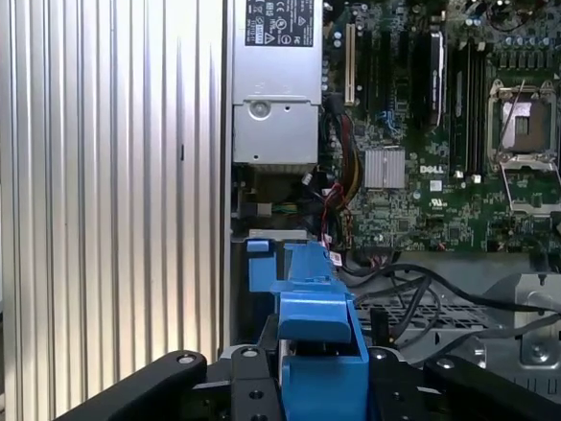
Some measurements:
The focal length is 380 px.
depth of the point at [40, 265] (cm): 43.9
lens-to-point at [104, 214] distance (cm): 43.7
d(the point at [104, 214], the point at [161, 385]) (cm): 38.4
